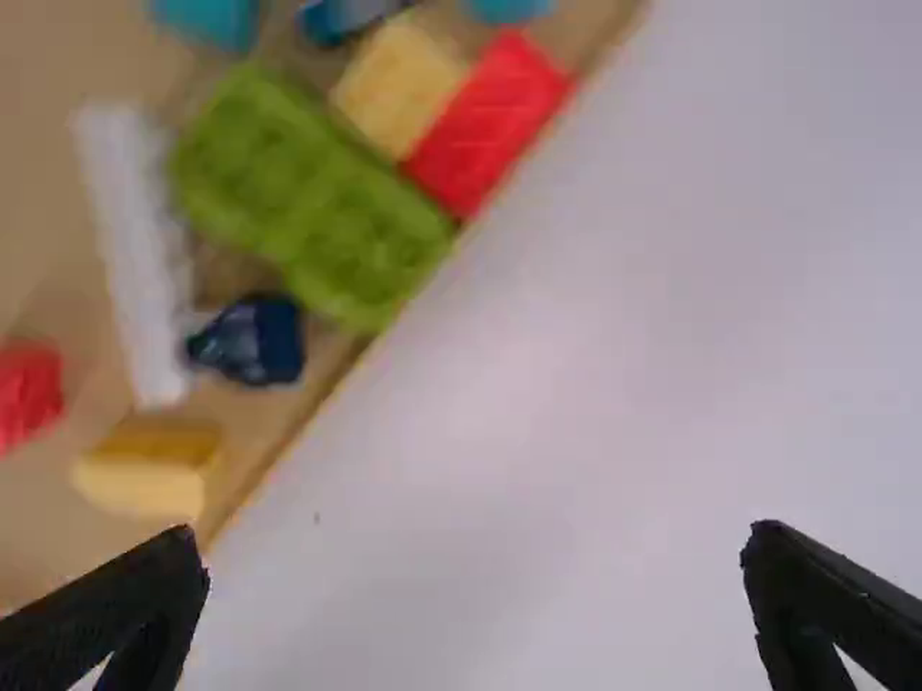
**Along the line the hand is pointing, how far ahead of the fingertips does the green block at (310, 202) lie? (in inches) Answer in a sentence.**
The remaining forward travel before the fingers are even with the green block at (310, 202) is 5.2 in.

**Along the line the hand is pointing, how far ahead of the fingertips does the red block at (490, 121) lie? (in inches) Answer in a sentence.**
The remaining forward travel before the fingers are even with the red block at (490, 121) is 6.1 in.

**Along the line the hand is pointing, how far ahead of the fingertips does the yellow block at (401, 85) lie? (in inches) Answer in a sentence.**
The remaining forward travel before the fingers are even with the yellow block at (401, 85) is 5.9 in.

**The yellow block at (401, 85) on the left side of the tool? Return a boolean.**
true

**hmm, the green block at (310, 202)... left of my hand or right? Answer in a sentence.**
Relative to the gripper, the green block at (310, 202) is on the left.

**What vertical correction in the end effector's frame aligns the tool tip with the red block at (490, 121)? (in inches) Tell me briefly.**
You'd move 2.3 in up.

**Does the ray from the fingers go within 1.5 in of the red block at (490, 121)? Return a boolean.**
false

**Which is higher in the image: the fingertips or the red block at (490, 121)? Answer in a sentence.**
In the image, the red block at (490, 121) appears higher than the fingertips.

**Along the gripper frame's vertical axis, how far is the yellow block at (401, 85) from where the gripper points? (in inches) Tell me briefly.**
Move 2.7 in up.

